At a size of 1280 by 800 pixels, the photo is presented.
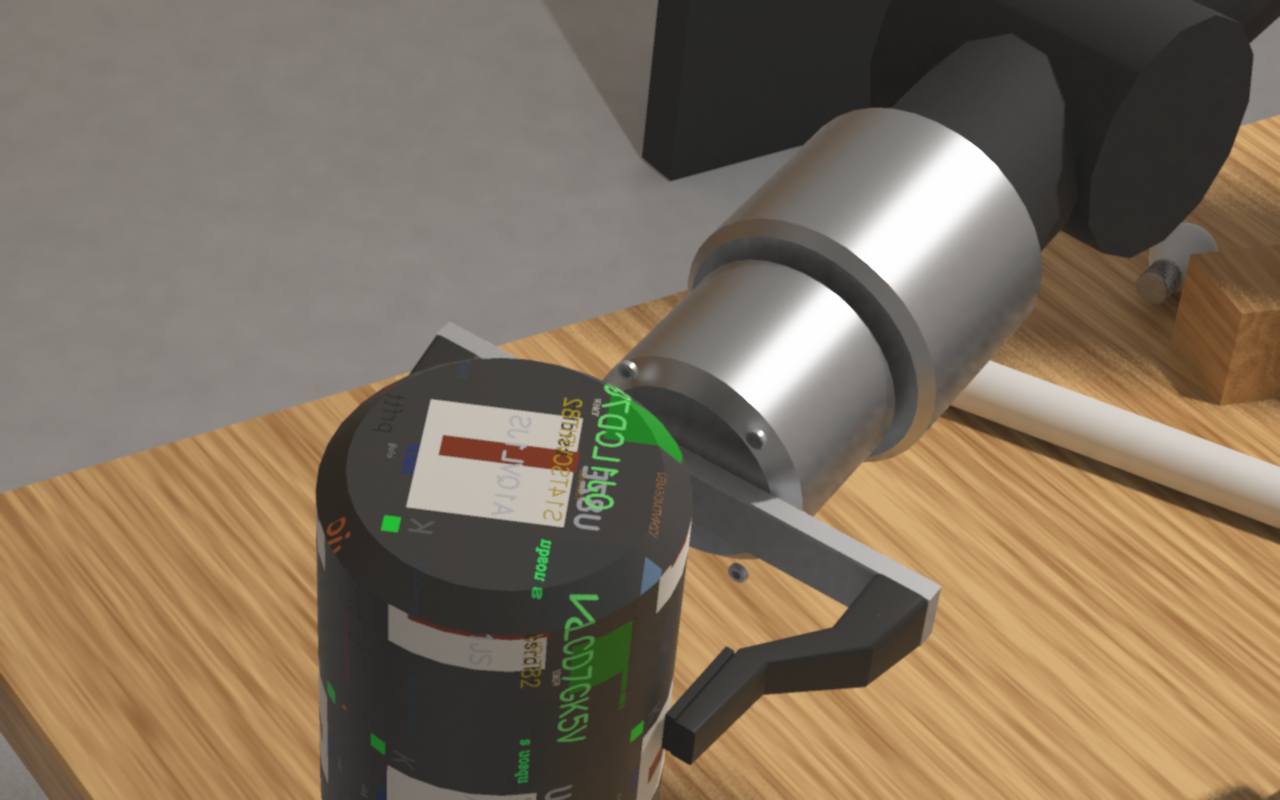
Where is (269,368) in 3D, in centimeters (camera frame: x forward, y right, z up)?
(284.7, -35.1, 3.0)

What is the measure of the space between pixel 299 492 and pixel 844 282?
615 millimetres

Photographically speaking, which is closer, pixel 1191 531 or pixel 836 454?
pixel 836 454

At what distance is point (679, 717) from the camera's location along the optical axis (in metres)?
0.62

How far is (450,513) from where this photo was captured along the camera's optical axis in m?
0.58

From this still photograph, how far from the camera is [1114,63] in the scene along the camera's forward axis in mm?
740

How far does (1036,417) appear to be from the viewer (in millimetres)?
1333

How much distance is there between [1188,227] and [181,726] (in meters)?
0.57

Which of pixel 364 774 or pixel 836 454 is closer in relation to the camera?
pixel 364 774

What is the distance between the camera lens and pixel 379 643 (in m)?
0.58

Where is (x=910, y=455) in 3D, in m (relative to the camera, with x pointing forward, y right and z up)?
(1.329, 0.120, -0.025)

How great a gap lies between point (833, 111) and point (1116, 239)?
8.300 feet

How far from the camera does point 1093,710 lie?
1.20 metres

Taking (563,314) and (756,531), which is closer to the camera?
(756,531)

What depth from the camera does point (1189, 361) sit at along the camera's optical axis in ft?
4.61

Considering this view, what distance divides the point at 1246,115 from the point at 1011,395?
2188mm

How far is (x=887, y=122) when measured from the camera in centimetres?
71.6
